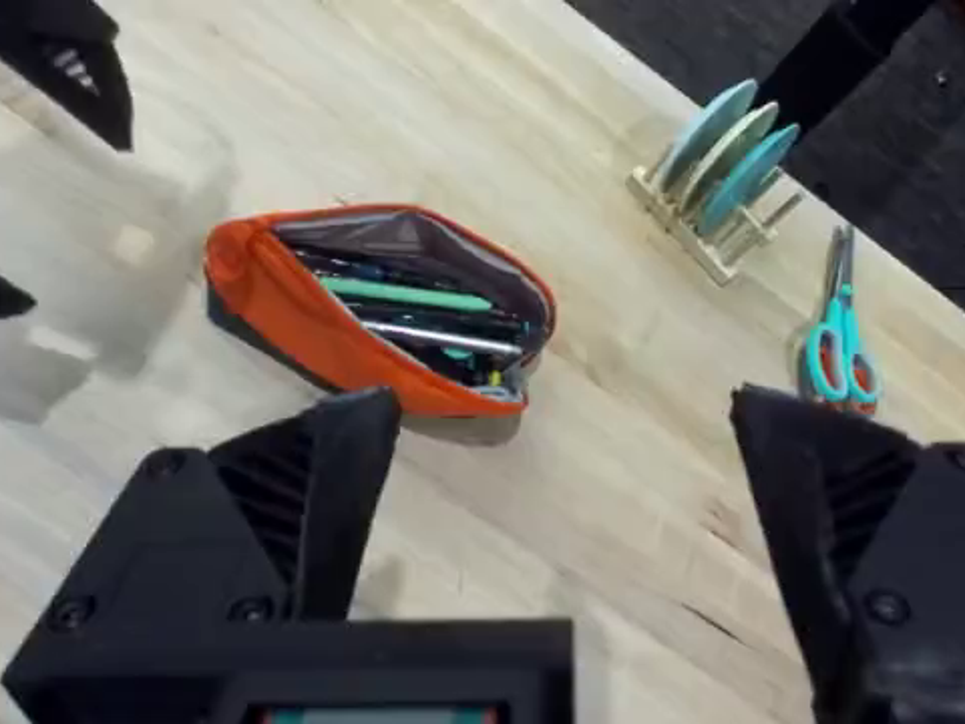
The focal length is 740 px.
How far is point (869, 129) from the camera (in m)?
2.150
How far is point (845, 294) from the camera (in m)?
0.671
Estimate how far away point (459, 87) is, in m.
0.625
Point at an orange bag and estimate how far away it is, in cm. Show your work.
Position in the image: (274, 304)
Edge pixels: (205, 250), (541, 346)
Span in the image = √((541 - 205)² + (346 - 250)²) = 349 px
Physical span ≈ 22.0 cm
Depth = focal length × physical span / span in the image = 740 × 22.0 / 349 = 46.6 cm
